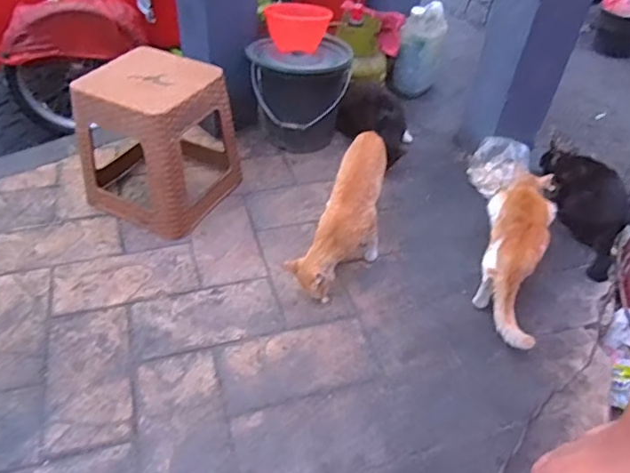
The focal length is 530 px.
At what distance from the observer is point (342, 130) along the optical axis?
1976 millimetres

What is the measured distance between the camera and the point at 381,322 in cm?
130.6

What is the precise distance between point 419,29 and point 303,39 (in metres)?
0.586

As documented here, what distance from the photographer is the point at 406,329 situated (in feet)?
4.263

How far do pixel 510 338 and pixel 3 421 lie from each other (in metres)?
1.115

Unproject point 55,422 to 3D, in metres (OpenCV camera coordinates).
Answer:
(-0.528, 0.379, 1.071)

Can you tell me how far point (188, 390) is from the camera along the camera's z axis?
113.1 cm

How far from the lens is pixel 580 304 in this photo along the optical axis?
1.403 meters

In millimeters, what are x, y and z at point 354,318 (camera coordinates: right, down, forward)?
(99, 203, 1310)

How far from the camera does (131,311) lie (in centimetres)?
128.3

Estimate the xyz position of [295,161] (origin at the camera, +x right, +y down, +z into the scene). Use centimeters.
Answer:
(-6.7, -25.7, 181.4)

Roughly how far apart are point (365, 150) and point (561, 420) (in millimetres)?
766

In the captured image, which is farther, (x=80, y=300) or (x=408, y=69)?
(x=408, y=69)

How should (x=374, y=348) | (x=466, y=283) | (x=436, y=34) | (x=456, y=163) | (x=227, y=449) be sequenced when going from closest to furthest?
(x=227, y=449), (x=374, y=348), (x=466, y=283), (x=456, y=163), (x=436, y=34)

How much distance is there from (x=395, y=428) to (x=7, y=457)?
764 mm

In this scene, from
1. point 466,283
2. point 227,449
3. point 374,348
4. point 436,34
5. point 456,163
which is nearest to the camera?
point 227,449

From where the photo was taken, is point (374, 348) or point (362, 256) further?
point (362, 256)

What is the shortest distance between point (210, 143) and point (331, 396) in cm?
105.3

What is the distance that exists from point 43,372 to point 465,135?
1613 millimetres

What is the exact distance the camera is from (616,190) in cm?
153.8

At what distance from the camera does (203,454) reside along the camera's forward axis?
1.032m

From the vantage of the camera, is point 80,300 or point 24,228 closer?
point 80,300

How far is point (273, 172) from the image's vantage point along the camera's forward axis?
5.875 ft
